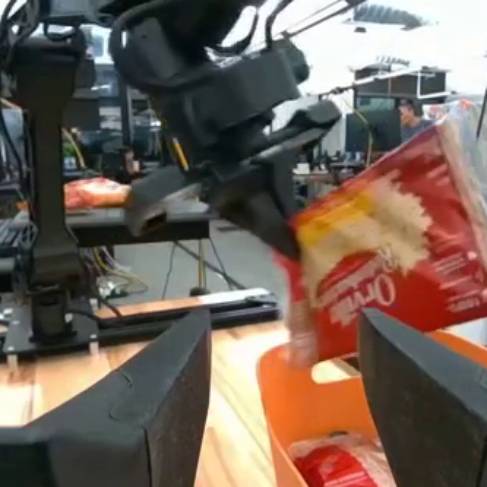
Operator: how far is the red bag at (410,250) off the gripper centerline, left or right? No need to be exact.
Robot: Looks like 9 cm right.
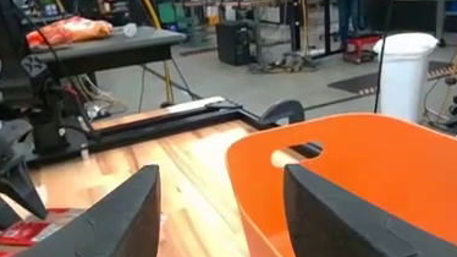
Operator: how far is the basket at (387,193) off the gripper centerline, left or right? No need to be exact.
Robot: Looks like 19 cm right.
